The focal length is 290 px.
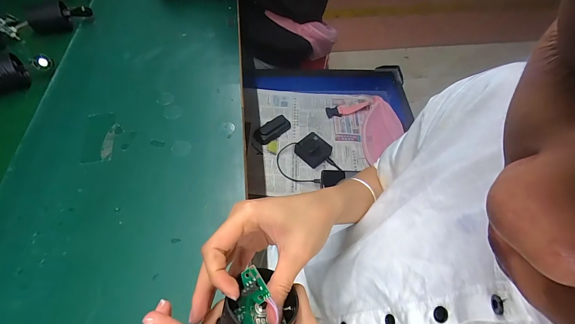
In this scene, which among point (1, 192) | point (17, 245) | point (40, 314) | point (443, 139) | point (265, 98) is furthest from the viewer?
point (265, 98)

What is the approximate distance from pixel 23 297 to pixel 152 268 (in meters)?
0.144

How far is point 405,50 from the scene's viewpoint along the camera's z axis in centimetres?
231.2

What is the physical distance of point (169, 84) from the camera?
53.4 centimetres

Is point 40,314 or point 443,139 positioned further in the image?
point 40,314

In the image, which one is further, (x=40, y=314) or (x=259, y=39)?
(x=259, y=39)

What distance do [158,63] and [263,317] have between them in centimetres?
52.4

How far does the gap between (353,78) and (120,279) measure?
2.609 feet

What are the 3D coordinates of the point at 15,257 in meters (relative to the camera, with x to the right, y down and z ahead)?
(-0.336, 0.118, 0.353)

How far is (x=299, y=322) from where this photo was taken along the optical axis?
8.63 inches

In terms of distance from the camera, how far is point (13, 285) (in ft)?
1.106

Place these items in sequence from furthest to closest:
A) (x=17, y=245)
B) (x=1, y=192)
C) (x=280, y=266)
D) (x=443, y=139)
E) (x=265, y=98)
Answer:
(x=265, y=98) > (x=1, y=192) > (x=17, y=245) > (x=443, y=139) > (x=280, y=266)

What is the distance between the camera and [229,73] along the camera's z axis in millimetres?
570

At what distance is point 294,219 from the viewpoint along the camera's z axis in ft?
0.746

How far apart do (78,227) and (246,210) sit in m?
0.295

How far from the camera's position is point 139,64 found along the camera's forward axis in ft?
1.821

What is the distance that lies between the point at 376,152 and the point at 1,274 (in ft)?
2.499

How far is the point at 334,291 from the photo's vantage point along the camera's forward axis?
0.339 m

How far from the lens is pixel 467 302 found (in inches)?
8.17

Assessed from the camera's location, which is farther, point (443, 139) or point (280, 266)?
point (443, 139)

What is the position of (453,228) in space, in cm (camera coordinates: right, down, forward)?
(13.6, 5.4, 23.3)

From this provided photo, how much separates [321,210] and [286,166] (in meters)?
0.519

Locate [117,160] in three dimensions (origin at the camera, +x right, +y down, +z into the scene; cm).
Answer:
(-26.0, -0.2, 43.8)
